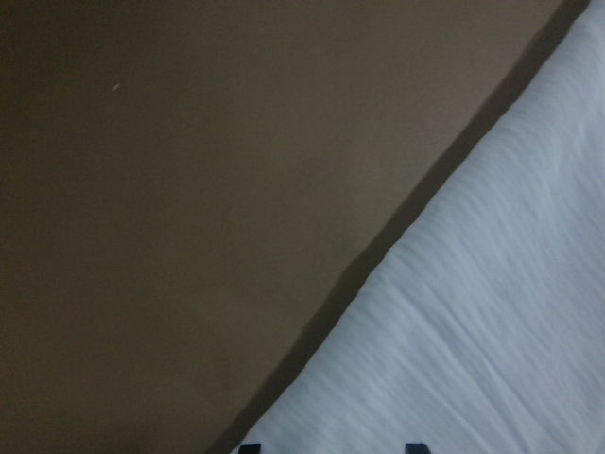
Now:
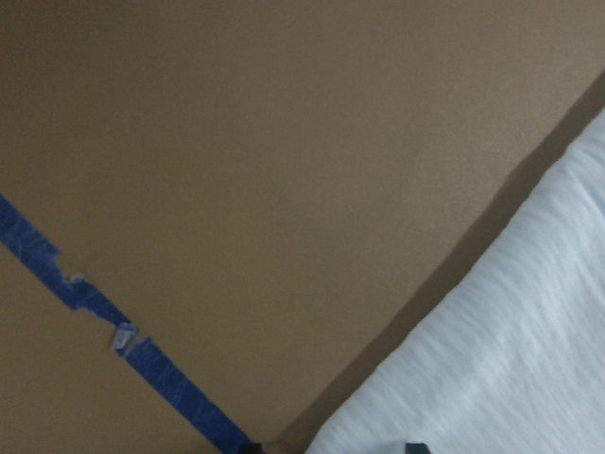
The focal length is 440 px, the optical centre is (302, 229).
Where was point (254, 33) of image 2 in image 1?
[85, 174]
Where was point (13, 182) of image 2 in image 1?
out of view
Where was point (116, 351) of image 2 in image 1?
out of view
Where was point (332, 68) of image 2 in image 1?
[162, 199]
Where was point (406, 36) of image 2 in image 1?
[233, 165]
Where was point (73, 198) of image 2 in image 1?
out of view
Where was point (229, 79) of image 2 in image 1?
[60, 217]
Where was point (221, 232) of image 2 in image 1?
[57, 355]
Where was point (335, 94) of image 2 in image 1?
[166, 221]
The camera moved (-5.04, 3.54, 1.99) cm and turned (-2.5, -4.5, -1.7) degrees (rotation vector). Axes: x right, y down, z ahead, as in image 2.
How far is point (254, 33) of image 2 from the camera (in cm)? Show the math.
Same point in image 1: (85, 174)
Lens distortion: small
Without the rotation = (85, 174) rotated by (2.5, 4.5, 1.7) degrees = (127, 151)
Shift in x = 127 − 254 = -127 px
Pixels from centre = 127 − 302 = -175 px
Depth = (focal length × move right − pixels from centre × move ahead) ÷ shift = (440 × (-5.04) − (-175) × 1.99) ÷ (-127) = (-2217.6 − (-348.25)) ÷ (-127) = -1869.35 ÷ (-127) = 14.7 cm
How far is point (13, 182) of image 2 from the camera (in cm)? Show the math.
Same point in image 1: out of view, so can't triangulate
Depth ≈ 13.2 cm
